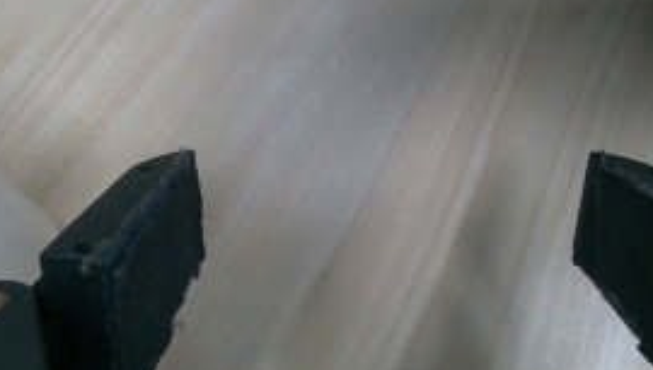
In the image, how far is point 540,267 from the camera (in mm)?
140

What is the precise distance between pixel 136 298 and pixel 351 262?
0.079 m

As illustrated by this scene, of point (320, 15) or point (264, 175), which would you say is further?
point (320, 15)

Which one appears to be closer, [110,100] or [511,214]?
[511,214]

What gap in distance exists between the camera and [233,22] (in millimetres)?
182

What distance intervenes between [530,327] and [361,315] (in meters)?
0.043

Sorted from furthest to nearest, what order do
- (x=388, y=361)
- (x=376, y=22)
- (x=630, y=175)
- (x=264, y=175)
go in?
(x=376, y=22) → (x=264, y=175) → (x=388, y=361) → (x=630, y=175)

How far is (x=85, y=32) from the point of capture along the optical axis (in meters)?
0.185

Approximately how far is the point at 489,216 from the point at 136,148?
108mm

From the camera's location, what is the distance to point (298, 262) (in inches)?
5.73

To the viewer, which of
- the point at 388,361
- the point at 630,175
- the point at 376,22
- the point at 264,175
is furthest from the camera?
the point at 376,22

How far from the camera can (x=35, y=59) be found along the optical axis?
7.13 inches

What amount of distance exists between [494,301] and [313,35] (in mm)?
103

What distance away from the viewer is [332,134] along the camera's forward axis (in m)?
0.161

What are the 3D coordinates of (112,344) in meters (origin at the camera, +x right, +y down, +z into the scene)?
(-0.027, 0.020, 0.068)

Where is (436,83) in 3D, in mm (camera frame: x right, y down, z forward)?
(35, -33, 166)

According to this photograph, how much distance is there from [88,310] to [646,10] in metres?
0.190

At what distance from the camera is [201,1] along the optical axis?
7.38 inches

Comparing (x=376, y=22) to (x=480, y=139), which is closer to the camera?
(x=480, y=139)

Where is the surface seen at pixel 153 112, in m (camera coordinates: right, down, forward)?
(-0.055, -0.023, 0.169)

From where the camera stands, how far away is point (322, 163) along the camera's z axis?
6.19 inches

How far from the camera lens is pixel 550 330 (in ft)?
0.438

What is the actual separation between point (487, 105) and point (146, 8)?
12.5 centimetres
